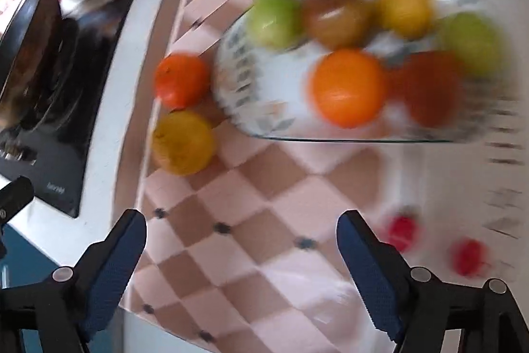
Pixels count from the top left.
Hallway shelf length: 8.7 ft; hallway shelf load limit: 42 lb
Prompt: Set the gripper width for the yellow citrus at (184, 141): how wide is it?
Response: 5.9 cm

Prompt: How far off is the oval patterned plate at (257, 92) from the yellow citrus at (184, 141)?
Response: 8.5 cm

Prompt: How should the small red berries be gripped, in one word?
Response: Gently

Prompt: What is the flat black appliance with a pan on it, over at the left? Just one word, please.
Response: Stove

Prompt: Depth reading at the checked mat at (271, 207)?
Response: 25.8 cm

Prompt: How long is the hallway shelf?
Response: The hallway shelf is 8.7 ft long.

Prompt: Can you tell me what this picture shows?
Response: A robot gripper is held above a kitchen counter with a checked mat, a plate of fruit, a few loose fruits and the edge of a black stove.

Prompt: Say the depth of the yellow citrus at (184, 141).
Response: 25.7 cm

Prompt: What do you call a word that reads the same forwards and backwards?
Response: A palindrome

